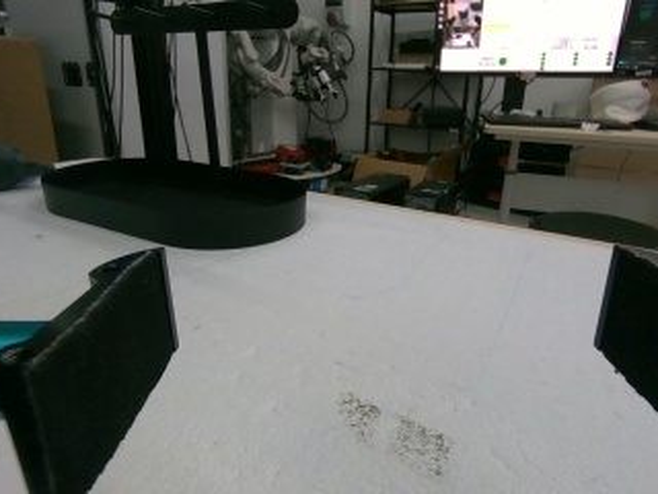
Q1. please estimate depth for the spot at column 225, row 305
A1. About 27.3 cm from the camera.

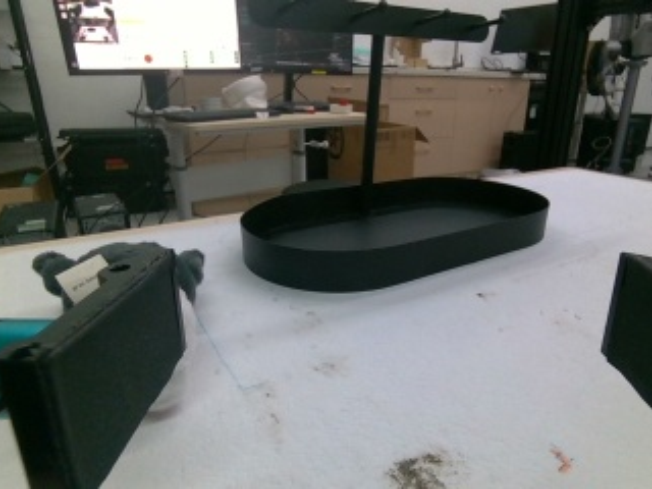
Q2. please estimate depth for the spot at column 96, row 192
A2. About 250.4 cm from the camera.

